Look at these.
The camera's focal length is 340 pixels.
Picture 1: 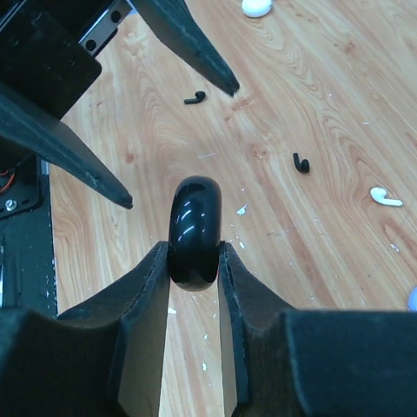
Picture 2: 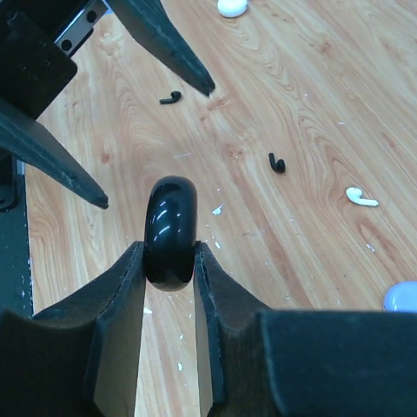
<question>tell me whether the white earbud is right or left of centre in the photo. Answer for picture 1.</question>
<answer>Right</answer>
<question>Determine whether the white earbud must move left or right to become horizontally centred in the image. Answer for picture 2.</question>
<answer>Left</answer>
